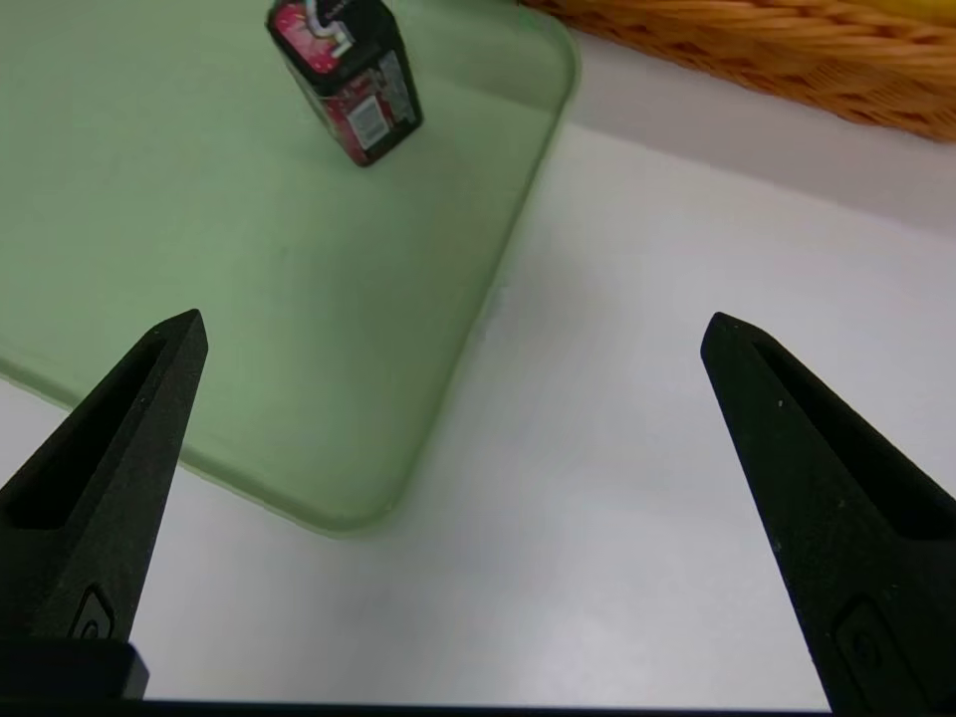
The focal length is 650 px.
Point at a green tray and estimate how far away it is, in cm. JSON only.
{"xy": [97, 180], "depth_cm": 35.0}
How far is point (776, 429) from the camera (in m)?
0.094
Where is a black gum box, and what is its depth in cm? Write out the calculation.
Position in the image: (340, 43)
Opposite edges: (304, 94), (401, 36)
Apparent size = sqrt((401 - 304)^2 + (94 - 36)^2) = 113 px
Real size: about 4.4 cm
Depth = focal length * real size / apparent size = 650 * 4.4 / 113 = 25.3 cm
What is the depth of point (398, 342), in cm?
30.9
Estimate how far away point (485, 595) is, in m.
0.288
